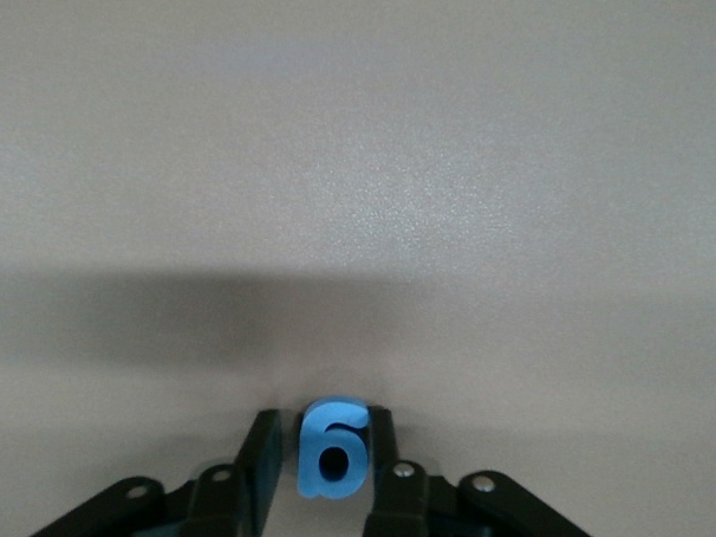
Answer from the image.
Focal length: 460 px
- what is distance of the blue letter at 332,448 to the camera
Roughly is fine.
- About 0.15 metres.
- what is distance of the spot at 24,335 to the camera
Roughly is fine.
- About 0.15 metres.
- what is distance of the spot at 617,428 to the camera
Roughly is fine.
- About 0.16 metres.
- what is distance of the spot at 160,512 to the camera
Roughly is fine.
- About 0.11 metres.
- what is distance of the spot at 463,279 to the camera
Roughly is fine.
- About 0.16 metres.
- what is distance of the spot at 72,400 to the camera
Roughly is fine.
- About 0.15 metres.
